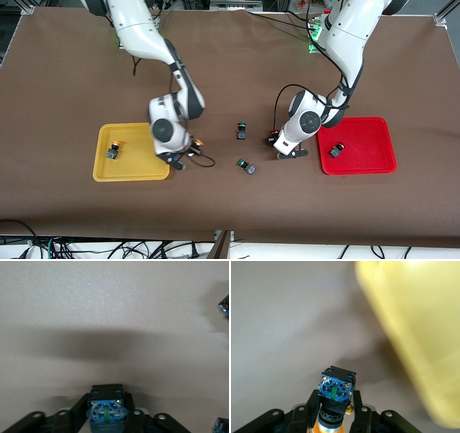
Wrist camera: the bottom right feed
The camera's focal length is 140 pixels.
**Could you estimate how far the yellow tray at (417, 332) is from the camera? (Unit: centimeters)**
18.4 centimetres

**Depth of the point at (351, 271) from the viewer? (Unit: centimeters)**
16.9 centimetres

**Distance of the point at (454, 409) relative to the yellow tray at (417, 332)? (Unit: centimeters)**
12.1 centimetres

